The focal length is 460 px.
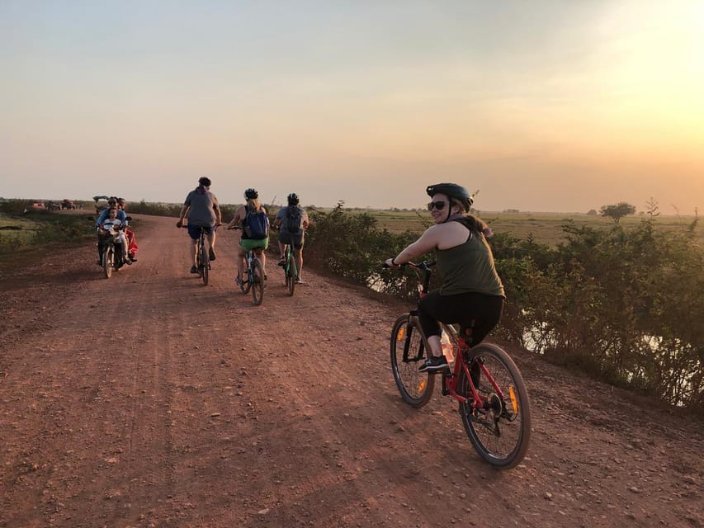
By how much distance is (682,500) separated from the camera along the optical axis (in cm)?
341

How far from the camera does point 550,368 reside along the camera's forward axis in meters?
6.86

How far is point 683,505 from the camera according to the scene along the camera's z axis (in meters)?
3.35

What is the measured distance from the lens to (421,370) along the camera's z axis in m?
4.30

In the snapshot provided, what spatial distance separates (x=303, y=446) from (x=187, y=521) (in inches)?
45.7

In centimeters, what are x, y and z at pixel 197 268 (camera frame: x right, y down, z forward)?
(-377, 11, 1110)

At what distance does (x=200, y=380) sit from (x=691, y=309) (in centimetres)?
704

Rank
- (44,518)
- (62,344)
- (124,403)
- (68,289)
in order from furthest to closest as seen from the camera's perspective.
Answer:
1. (68,289)
2. (62,344)
3. (124,403)
4. (44,518)

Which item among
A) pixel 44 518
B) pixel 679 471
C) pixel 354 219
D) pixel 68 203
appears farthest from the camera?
pixel 68 203

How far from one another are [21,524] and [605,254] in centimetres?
1015

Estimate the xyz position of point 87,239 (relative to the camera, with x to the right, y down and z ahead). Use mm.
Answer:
(-12553, -1154, 21562)

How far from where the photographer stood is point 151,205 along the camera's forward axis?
57156mm

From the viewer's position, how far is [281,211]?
33.4 feet

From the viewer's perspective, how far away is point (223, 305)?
29.5 feet

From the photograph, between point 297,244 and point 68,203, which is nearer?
point 297,244

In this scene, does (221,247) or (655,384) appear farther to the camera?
(221,247)

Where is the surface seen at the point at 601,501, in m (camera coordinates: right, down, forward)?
(1.82, 1.73, 3.31)

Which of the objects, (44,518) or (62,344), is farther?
(62,344)

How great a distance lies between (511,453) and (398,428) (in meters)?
1.12

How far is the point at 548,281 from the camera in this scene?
880 cm

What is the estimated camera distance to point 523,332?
9266 millimetres

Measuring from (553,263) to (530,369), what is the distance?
5.96 m

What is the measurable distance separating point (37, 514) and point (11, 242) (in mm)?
21899
